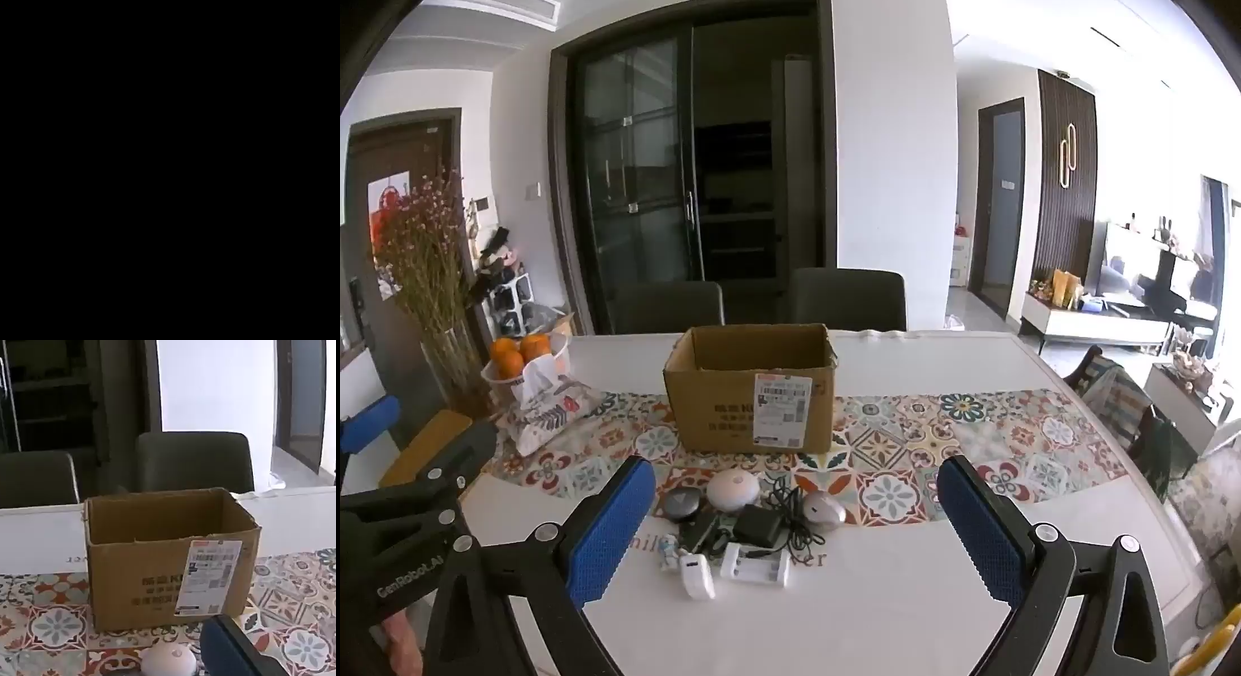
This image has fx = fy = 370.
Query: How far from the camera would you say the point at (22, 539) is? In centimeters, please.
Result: 74.9 centimeters
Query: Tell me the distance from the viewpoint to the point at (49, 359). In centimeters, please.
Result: 282.4 centimeters
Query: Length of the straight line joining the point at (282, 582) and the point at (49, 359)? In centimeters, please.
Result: 284.5 centimeters
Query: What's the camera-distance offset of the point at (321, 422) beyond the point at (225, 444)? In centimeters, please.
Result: 199.9 centimeters
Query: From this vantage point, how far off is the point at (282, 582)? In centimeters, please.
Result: 64.4 centimeters
